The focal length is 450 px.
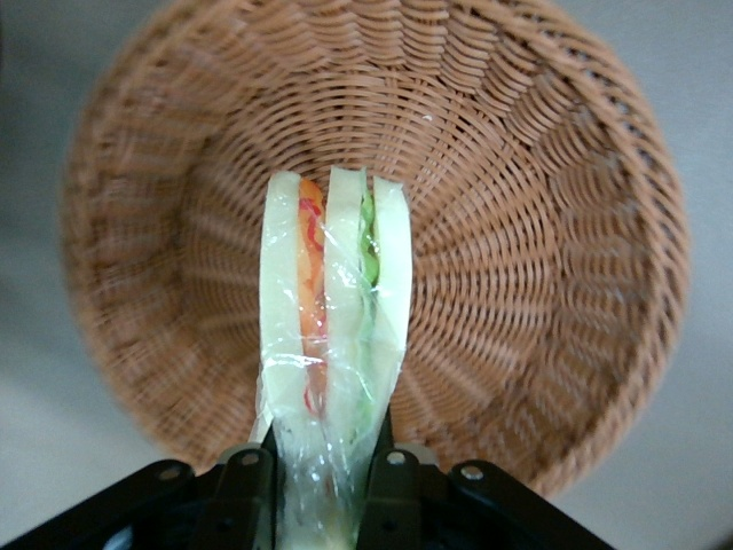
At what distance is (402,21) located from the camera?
0.181 metres

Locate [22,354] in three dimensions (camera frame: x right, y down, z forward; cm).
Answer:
(-24.8, 5.3, 31.6)

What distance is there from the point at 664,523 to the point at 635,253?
0.222 m

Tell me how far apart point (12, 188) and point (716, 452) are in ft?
1.526

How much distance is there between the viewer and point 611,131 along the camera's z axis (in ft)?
0.558

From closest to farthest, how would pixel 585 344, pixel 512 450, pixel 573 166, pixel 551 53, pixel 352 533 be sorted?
pixel 352 533
pixel 551 53
pixel 573 166
pixel 585 344
pixel 512 450

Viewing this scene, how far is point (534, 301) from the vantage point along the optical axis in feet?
0.785

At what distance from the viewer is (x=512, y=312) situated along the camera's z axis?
0.243 m

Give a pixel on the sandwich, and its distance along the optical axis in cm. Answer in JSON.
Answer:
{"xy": [332, 344], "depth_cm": 13.1}

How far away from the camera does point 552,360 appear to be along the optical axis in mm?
242

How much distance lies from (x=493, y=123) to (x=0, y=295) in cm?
33.3

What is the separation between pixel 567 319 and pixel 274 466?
178 mm

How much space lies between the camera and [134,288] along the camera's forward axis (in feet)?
0.810

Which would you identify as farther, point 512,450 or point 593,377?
point 512,450

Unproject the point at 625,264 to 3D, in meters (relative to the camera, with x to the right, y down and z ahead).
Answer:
(0.114, -0.008, 0.197)

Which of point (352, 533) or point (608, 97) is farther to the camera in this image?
point (608, 97)

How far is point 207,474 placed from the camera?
0.115m

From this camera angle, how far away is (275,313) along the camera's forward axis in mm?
133
